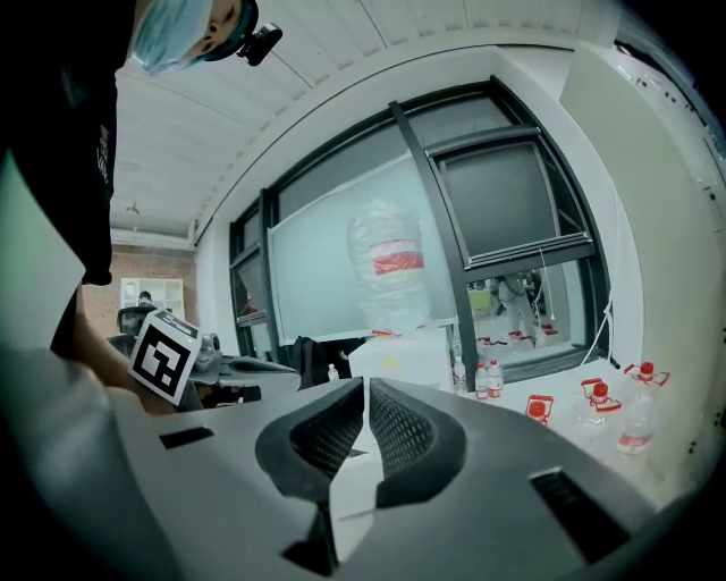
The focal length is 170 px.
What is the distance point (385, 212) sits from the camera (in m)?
0.52

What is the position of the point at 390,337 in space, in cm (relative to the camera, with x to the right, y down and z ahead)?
(8.4, 15.1, 55.0)

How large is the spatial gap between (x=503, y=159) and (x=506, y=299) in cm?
101.6

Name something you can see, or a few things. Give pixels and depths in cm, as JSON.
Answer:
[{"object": "dispenser", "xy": [401, 359], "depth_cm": 46.9}]

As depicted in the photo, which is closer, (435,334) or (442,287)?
(435,334)

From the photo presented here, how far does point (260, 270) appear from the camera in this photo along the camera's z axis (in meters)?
1.82

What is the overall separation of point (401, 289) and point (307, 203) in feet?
5.12

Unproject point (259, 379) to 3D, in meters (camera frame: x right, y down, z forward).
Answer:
(-0.118, 0.097, 0.159)

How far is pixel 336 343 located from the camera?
1.46m

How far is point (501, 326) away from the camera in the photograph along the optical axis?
1033mm

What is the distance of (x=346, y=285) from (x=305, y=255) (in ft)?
1.72

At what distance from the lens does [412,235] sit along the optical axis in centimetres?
53.9

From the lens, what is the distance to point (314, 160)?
59.06 inches

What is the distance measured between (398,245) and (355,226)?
0.17 metres

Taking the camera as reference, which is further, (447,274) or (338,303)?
(338,303)

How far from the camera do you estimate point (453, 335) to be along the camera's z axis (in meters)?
1.00

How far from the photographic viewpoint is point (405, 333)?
1.741ft
